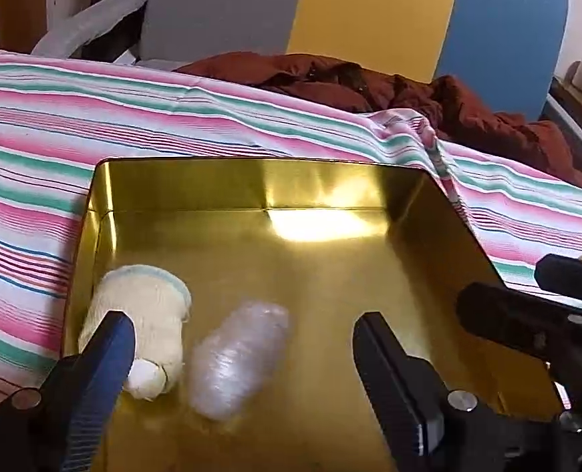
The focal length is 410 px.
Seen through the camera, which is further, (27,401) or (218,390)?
(218,390)

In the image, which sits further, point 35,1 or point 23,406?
point 35,1

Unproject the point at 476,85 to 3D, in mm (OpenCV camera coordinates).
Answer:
(476, -365, 912)

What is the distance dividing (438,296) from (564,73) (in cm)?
136.1

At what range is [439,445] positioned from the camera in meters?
0.075

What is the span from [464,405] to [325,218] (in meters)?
0.265

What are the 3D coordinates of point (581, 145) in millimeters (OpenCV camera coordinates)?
(712, -198, 796)

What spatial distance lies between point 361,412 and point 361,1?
876 mm

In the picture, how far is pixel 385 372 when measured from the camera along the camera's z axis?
0.096 m

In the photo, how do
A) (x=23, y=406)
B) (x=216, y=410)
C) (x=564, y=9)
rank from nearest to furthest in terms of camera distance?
(x=23, y=406) < (x=216, y=410) < (x=564, y=9)

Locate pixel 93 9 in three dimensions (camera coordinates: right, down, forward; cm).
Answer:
(-37.5, -43.9, 64.2)

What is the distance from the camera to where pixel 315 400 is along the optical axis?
0.753 feet

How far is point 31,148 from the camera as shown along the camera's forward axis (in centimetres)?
32.1

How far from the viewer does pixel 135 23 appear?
0.870 metres

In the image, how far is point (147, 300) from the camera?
0.206 meters

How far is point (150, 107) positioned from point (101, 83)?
86mm

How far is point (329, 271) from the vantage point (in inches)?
11.91

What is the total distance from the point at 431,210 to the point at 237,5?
0.752 meters

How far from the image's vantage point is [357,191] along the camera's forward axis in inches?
13.53

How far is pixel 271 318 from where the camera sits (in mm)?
224

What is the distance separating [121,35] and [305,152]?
76.1cm

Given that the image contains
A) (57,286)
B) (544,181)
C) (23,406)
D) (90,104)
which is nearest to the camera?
(23,406)

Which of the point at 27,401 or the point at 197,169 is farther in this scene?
the point at 197,169
